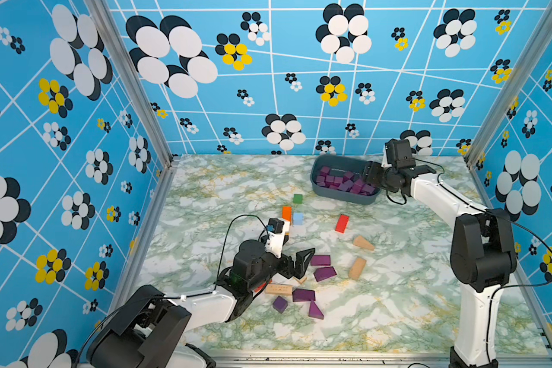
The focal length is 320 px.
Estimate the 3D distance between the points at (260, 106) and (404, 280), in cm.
72.8
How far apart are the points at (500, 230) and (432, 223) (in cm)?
49.3
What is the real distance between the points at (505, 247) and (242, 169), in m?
0.874
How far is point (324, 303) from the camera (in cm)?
88.0
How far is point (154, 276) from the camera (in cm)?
93.2
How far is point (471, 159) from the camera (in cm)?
123.7
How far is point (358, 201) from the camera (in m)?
1.090
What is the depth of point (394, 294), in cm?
89.7
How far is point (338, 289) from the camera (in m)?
0.905
